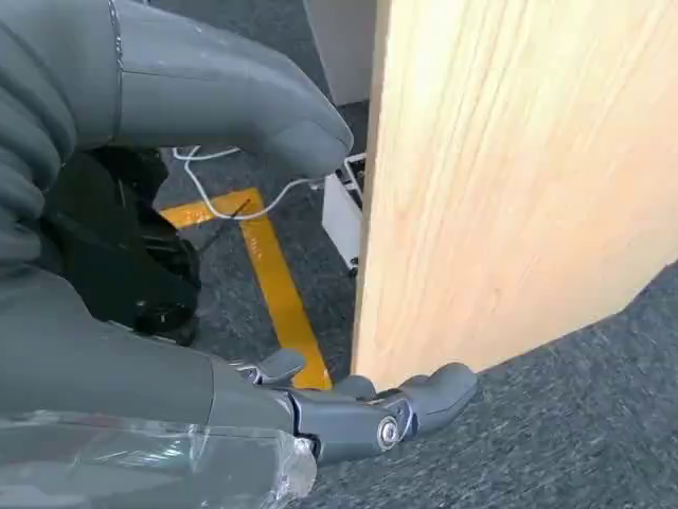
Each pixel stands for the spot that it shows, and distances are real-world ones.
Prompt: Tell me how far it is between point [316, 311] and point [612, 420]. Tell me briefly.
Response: roughly 552 mm

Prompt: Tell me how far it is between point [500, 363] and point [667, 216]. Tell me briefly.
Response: roughly 357 mm

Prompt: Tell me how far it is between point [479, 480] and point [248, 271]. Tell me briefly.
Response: roughly 564 mm

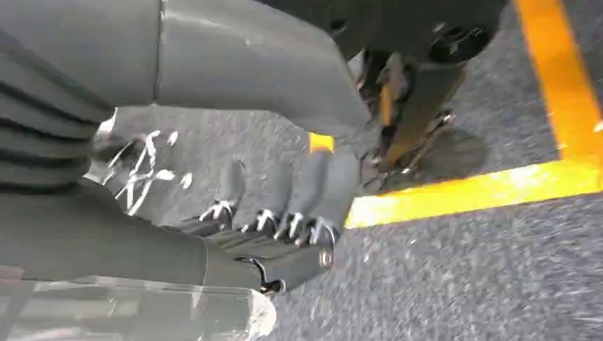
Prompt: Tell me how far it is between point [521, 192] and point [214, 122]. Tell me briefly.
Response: roughly 761 mm

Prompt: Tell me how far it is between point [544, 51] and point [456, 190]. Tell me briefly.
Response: roughly 316 mm

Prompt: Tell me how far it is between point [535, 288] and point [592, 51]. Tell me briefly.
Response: roughly 436 mm

